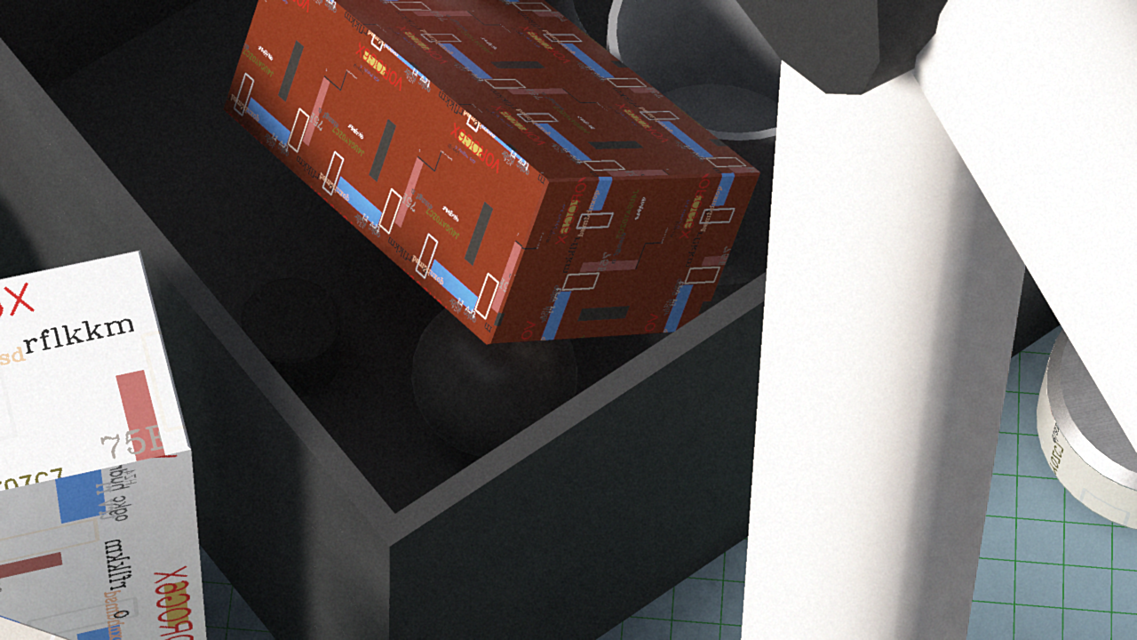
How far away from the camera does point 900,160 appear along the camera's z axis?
0.79m

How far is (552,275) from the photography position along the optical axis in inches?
53.45

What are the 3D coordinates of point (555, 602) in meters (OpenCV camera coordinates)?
(-0.004, 0.092, 1.394)

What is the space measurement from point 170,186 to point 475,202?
0.667 ft

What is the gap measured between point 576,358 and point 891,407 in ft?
2.11

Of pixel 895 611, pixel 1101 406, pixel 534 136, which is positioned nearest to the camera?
pixel 895 611

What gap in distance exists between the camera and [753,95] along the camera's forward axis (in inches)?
61.05

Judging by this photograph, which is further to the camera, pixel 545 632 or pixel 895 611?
pixel 545 632

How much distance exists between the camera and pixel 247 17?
1.56 meters

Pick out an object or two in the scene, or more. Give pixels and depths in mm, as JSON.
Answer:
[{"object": "ball", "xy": [487, 384], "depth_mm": 1432}]

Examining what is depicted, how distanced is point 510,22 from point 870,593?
55.3cm

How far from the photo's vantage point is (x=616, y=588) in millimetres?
1422

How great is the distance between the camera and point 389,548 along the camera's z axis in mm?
1271

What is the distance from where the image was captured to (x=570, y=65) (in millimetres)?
1424

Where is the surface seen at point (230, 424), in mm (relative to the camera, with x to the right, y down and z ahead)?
(-107, 33, 1344)

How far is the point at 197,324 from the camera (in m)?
1.31

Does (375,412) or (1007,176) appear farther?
(375,412)

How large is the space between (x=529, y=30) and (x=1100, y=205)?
74.0 cm
